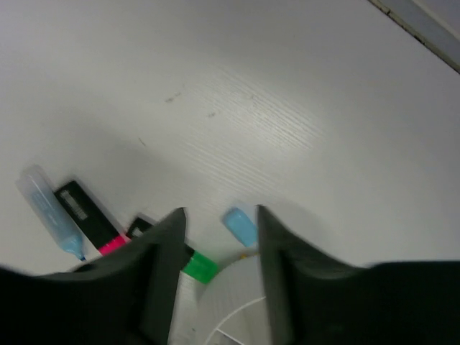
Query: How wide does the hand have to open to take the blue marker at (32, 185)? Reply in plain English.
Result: Close to 2.6 centimetres.
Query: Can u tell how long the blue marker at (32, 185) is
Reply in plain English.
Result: That's around 10.5 centimetres.
